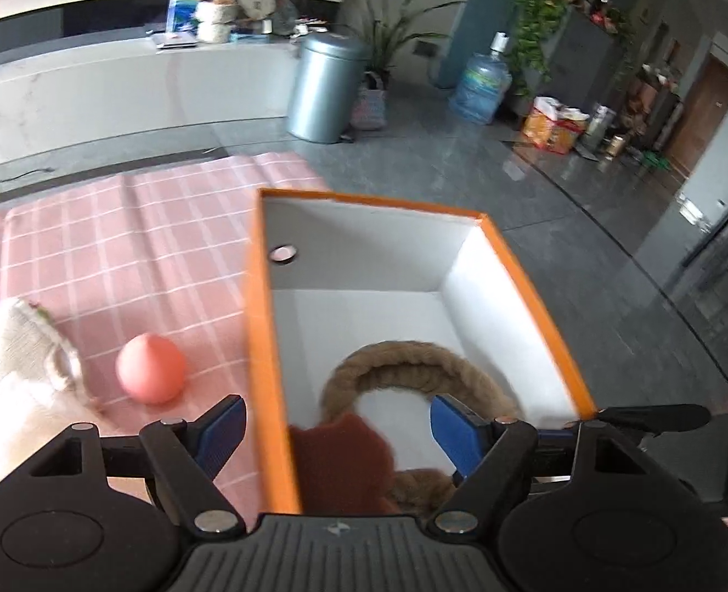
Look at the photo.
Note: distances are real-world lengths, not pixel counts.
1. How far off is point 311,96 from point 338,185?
Approx. 36.0 cm.
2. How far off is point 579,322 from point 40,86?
Approx. 185.2 cm.
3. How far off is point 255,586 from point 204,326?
Approx. 30.1 cm.
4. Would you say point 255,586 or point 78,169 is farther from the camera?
Point 78,169.
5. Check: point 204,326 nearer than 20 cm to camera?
No.
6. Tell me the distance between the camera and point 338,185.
Approx. 125.4 cm.
